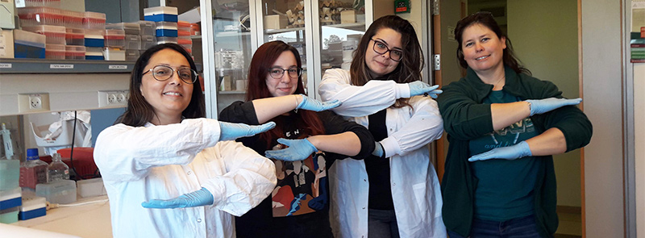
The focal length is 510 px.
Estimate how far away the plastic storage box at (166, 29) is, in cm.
269.3
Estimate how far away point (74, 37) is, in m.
2.24
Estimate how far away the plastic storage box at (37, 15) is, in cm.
210.2
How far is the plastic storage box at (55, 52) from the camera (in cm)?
213.9
